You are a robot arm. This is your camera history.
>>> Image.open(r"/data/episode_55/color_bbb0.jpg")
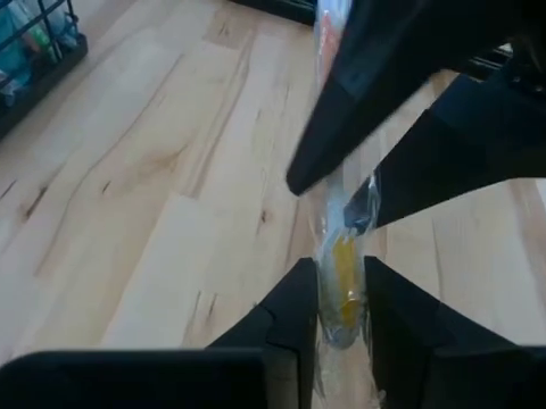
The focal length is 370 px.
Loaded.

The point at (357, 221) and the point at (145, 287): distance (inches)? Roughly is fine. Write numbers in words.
Seven inches.
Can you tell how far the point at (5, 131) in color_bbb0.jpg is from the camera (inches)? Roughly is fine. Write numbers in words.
Eleven inches.
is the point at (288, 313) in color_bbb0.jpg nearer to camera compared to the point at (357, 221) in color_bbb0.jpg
Yes.
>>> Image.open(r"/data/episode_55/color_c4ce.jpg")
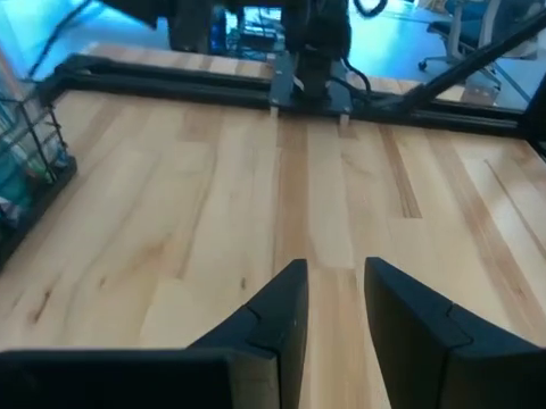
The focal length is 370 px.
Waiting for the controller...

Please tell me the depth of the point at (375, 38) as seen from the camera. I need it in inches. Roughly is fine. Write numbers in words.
One hundred thirty-two inches.
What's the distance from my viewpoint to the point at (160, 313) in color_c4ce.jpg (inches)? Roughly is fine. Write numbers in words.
Twelve inches.
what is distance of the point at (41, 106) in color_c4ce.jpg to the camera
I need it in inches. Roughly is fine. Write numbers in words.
Fifteen inches.
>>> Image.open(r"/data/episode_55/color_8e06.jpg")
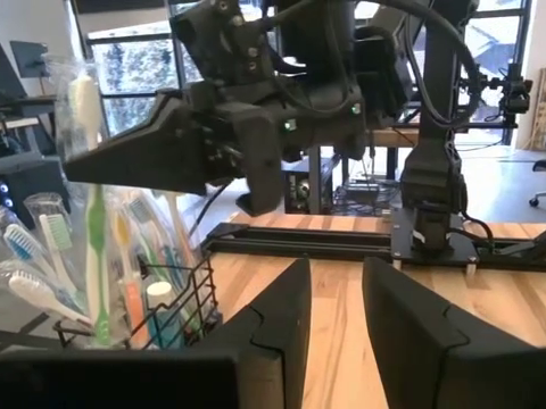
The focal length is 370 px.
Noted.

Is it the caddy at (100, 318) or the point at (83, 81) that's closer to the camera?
The point at (83, 81).
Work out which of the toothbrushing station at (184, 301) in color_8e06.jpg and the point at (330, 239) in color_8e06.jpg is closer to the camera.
The toothbrushing station at (184, 301) in color_8e06.jpg.
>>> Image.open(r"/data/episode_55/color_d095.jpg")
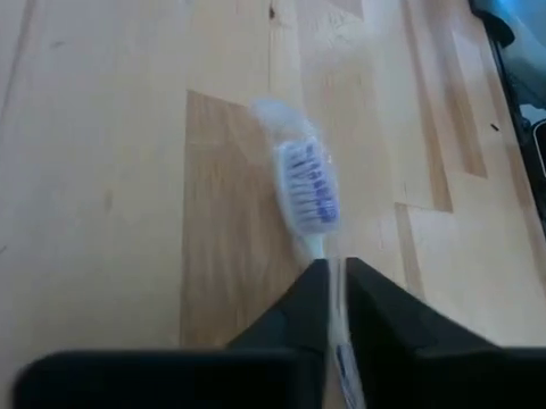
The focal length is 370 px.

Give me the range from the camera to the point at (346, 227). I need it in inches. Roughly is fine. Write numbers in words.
Five inches.
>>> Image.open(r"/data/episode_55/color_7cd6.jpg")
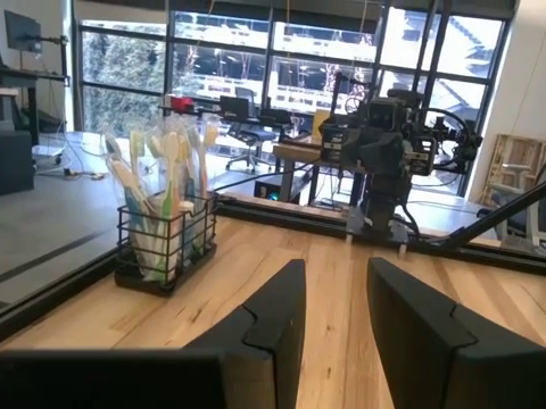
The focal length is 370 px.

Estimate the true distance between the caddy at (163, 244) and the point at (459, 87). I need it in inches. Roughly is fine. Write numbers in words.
One hundred seventy-six inches.
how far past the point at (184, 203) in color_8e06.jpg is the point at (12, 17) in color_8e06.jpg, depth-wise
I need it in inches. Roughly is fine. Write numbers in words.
One hundred fifty-two inches.
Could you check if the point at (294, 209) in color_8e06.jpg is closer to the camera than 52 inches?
No.
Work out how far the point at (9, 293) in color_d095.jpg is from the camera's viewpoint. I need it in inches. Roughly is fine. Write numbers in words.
Three inches.
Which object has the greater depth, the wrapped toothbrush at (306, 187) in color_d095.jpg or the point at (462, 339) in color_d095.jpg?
The wrapped toothbrush at (306, 187) in color_d095.jpg.
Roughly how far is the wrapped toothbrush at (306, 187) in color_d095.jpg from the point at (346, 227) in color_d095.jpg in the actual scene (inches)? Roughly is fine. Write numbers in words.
One inch.
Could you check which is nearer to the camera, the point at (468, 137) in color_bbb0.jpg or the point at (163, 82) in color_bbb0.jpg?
The point at (468, 137) in color_bbb0.jpg.
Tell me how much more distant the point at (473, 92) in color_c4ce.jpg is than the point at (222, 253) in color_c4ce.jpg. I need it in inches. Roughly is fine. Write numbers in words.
Eleven inches.
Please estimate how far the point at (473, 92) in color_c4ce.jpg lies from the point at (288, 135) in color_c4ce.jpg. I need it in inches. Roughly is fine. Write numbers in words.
Fifteen inches.
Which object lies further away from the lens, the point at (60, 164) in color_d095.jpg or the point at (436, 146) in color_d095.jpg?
The point at (436, 146) in color_d095.jpg.
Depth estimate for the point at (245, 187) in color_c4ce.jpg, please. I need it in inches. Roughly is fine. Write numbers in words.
Seventeen inches.
